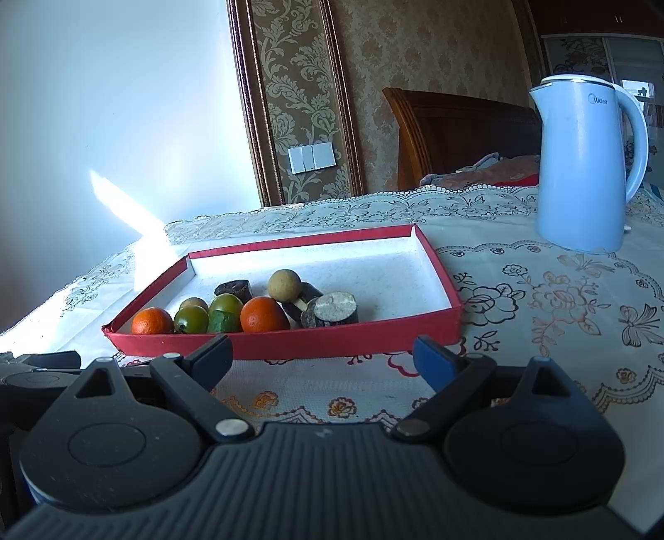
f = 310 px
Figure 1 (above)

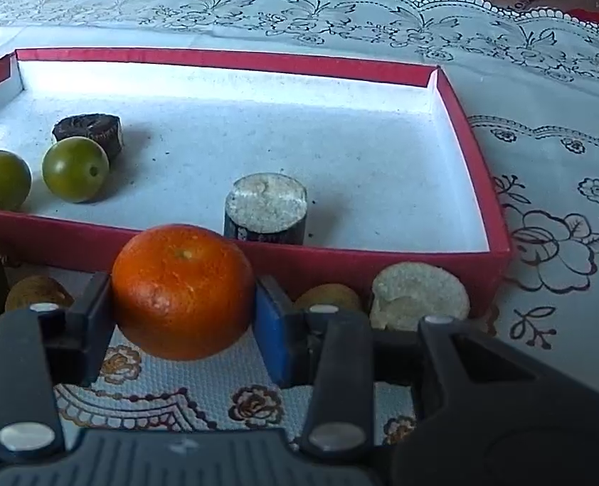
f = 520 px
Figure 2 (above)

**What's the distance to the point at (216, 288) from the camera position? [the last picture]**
0.130 m

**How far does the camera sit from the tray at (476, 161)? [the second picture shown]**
0.249 m

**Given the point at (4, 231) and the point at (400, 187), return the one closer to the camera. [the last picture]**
The point at (4, 231)

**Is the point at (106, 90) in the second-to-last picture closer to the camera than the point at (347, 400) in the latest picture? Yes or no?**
No

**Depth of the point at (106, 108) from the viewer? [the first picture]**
0.709 m

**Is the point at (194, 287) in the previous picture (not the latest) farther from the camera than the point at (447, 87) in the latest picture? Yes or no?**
Yes

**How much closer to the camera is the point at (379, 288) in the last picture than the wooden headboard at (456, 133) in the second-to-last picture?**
1.144 m

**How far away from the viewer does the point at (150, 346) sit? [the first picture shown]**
0.238 m

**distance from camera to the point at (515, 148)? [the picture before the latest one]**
1.642 m

